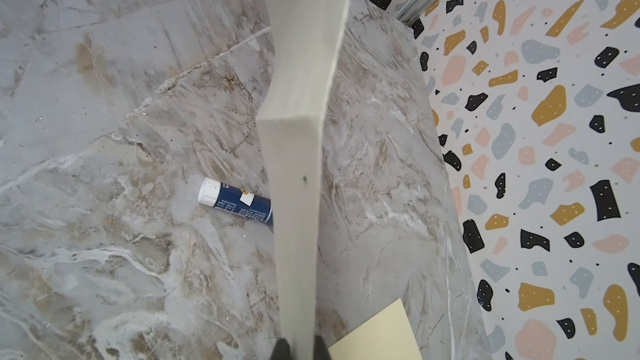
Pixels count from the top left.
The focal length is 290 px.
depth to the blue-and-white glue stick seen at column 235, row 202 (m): 0.30
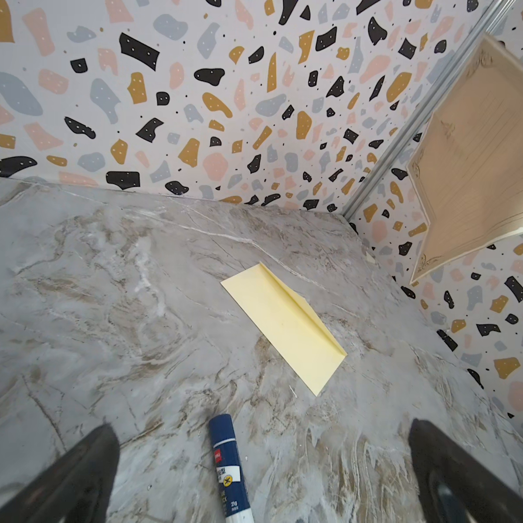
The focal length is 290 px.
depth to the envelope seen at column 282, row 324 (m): 0.48
